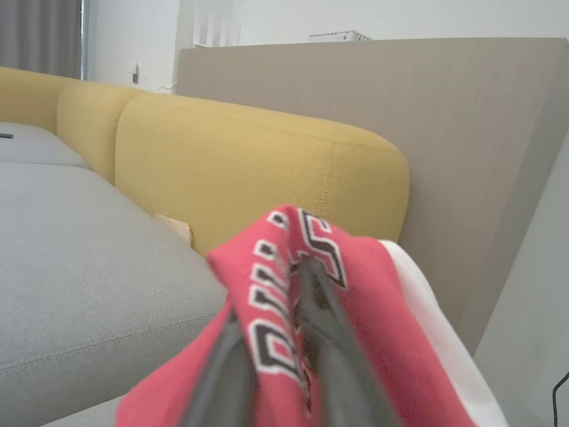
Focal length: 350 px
In this image, the depth of the spot at pixel (251, 95) is roughly 4.0 feet.
In this image, the depth of the spot at pixel (190, 263) is roughly 2.3 feet.
In this image, the depth of the spot at pixel (386, 196) is roughly 2.2 feet.
In this image, the depth of the spot at pixel (104, 124) is roughly 4.7 feet.
In this image, the depth of the spot at pixel (62, 149) is roughly 5.2 feet.
In this image, the depth of the spot at pixel (288, 34) is roughly 4.8 feet.
